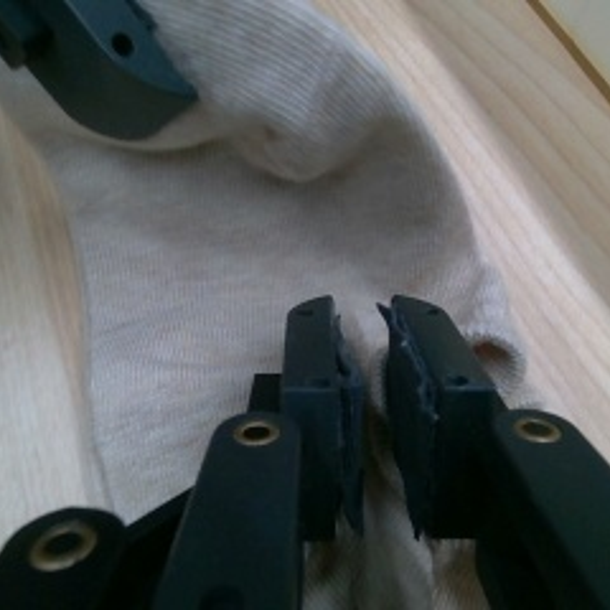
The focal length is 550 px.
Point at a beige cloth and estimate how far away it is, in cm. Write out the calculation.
Location: (283, 204)
Opposite edges: (90, 365), (479, 255)
Size in the image = √((479 − 90)² + (365 − 255)²) = 404 px
Physical size ≈ 7.6 cm
Distance from the camera = focal length × physical size / size in the image = 550 × 7.6 / 404 = 10.3 cm
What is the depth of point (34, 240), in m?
0.125
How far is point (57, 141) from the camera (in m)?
0.113
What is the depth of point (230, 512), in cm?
5.2
